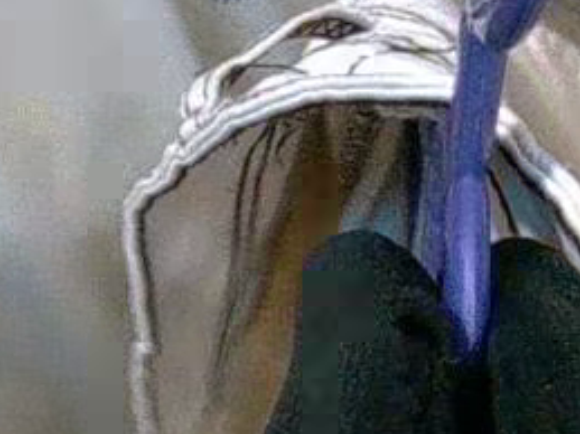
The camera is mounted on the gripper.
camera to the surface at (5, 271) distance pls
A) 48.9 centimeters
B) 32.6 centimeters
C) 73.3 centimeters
B) 32.6 centimeters
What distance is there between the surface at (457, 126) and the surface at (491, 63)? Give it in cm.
0.9 centimeters
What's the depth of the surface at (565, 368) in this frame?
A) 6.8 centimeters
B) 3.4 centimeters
A) 6.8 centimeters
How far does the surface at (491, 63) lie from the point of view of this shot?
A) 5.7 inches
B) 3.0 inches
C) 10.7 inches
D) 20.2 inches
B) 3.0 inches
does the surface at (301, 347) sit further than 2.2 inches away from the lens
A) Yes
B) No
A) Yes
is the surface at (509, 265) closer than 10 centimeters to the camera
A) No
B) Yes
B) Yes
